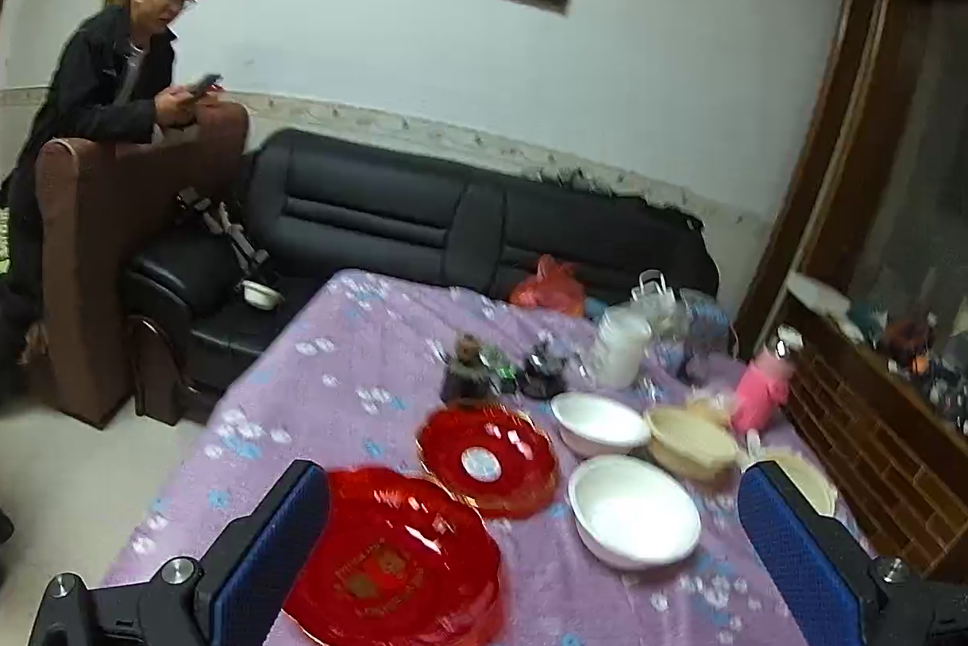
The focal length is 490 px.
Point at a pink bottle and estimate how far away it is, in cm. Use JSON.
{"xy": [764, 387], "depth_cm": 74.3}
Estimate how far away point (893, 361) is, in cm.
114.1
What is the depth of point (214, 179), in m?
1.453
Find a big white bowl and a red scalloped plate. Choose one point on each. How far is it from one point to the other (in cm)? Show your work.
Big white bowl: pixel (636, 520), depth ≈ 51.0 cm
Red scalloped plate: pixel (486, 454), depth ≈ 57.3 cm
Gap in the image plane ≈ 18.4 cm
Depth gap = 57.3 - 51.0 = 6.3 cm
Distance = √(gap in the image plane² + depth gap²) = √(18.4² + 6.3²) = 19.4 cm
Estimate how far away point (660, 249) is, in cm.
184.5
